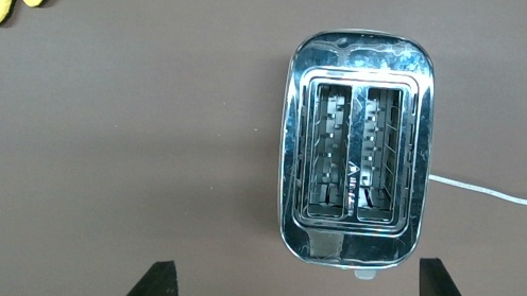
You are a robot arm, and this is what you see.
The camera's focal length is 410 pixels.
Query: How far is the toaster from my fingertips?
Result: The fingertips are 26.4 centimetres from the toaster.
